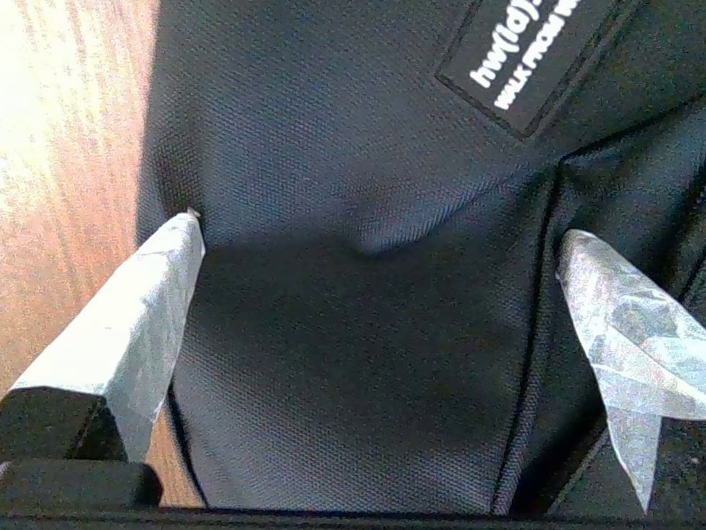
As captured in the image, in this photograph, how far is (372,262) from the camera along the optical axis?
0.12 m

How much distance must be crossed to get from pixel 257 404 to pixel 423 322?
0.162 ft

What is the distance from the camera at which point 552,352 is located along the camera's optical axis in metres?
0.12

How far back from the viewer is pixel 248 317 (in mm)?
127

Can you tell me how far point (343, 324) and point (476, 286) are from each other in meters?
0.04

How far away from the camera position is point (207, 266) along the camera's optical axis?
0.419 feet

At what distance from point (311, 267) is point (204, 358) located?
40mm

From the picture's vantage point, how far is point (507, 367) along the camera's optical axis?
0.390 feet

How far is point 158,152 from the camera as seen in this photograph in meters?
0.12

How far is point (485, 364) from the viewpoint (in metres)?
0.12

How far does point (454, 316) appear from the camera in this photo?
0.392 feet

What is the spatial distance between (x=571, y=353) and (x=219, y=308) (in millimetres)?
91

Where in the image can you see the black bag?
(334,132)

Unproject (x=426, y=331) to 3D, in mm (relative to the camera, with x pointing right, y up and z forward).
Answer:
(19, -17, 121)

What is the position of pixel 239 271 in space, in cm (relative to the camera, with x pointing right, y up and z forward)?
(-3.1, -0.2, 12.7)
